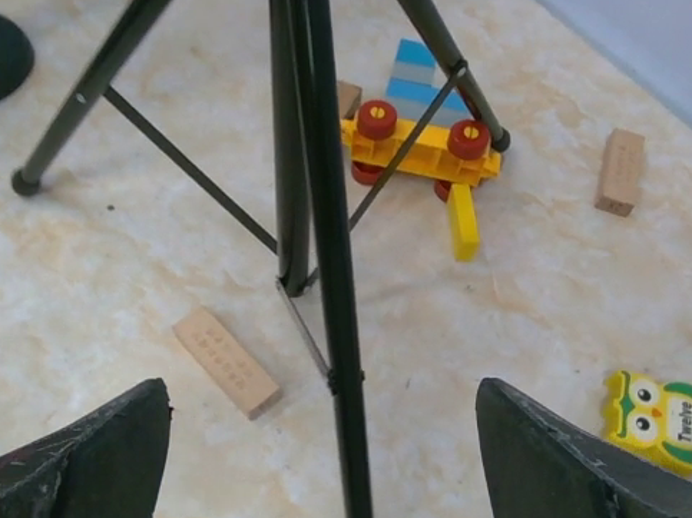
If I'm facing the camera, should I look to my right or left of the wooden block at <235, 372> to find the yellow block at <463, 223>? left
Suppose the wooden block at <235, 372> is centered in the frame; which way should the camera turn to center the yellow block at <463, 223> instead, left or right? right
